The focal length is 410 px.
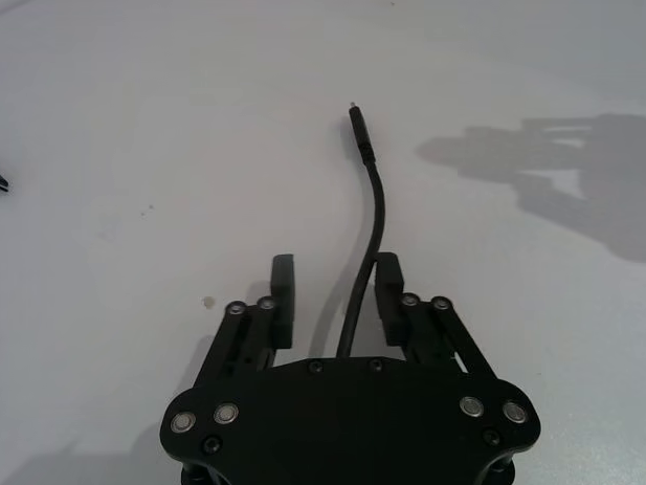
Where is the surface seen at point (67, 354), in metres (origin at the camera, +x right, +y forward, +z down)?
(-0.118, 0.188, 0.052)

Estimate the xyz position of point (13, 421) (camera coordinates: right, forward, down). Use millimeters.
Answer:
(-132, 173, 76)

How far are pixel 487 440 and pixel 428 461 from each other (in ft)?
0.050

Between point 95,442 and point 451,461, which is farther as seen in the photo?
point 95,442

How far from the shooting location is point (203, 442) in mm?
93

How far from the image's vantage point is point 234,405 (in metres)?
0.100

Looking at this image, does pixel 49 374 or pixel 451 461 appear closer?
pixel 451 461

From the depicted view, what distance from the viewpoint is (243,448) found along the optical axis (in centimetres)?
9.1

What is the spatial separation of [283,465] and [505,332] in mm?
124

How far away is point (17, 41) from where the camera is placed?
33.4 cm

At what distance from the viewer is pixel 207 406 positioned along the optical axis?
0.100m

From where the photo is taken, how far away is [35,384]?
0.181m

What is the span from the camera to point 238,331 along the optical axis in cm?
14.1

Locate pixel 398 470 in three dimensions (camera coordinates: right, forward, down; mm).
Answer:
(16, 87, 49)

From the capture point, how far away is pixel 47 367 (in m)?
0.185

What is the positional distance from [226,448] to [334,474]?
25 millimetres

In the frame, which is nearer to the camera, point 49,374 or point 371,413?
point 371,413

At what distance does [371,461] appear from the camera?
0.289 feet

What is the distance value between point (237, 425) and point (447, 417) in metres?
0.049

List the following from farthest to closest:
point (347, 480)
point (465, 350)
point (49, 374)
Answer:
point (49, 374) > point (465, 350) > point (347, 480)

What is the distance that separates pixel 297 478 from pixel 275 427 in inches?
0.49

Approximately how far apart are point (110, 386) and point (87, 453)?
0.088 feet

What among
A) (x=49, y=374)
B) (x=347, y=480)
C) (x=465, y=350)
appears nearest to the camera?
(x=347, y=480)
